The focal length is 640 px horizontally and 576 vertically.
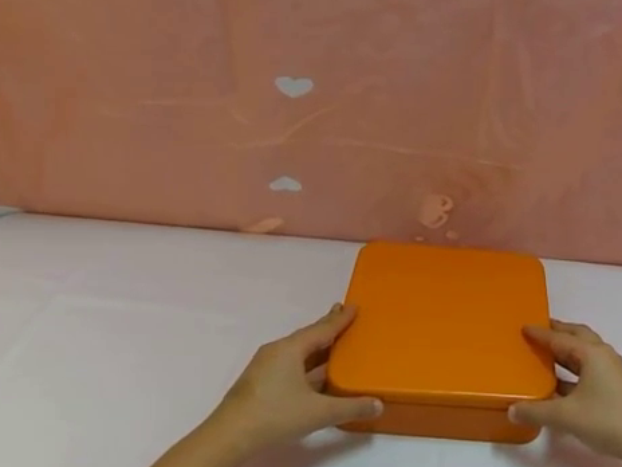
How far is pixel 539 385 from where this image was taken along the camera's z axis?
506 mm

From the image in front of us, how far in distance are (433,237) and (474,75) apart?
0.246m

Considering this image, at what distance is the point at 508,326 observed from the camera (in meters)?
0.543

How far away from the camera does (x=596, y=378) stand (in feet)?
1.498

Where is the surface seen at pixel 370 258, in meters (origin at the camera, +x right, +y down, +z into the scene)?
(0.058, 0.027, 0.635)

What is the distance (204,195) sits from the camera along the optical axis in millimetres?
724

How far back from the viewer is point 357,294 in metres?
0.596

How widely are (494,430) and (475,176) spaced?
25.4 cm

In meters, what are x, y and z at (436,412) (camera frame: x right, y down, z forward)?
(0.101, 0.159, 0.526)

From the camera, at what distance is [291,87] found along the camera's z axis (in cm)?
56.4

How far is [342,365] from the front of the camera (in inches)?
21.19

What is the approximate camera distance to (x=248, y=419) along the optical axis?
47.3 centimetres

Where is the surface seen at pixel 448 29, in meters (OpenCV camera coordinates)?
(0.106, -0.181, 0.483)

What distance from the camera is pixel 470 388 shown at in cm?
51.0
